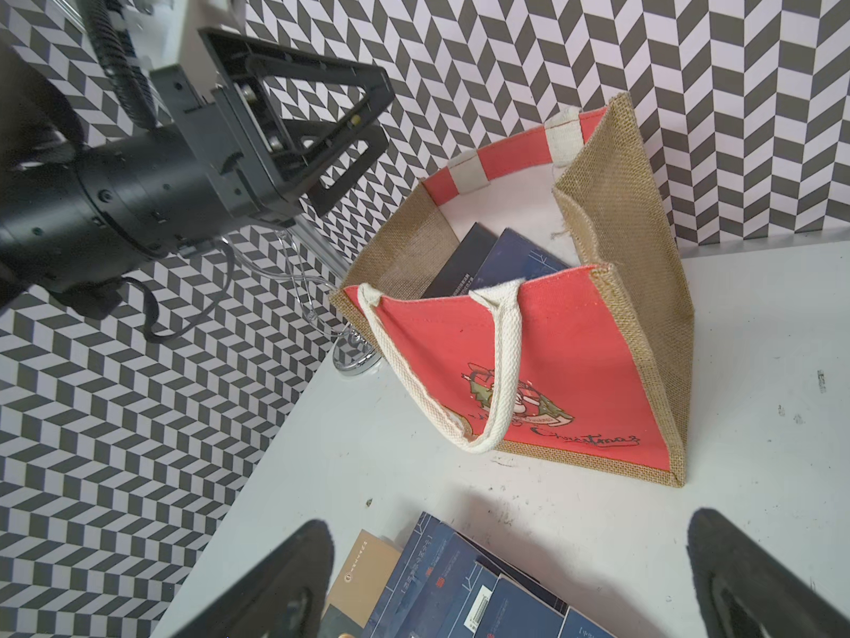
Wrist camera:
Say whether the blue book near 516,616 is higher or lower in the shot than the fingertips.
lower
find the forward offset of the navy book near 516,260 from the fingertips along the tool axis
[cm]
27.5
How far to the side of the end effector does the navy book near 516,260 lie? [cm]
right 3.6
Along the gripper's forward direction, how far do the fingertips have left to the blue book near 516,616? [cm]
8.6
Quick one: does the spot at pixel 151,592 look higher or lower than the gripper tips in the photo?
lower
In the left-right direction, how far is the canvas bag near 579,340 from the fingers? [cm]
right 6.2
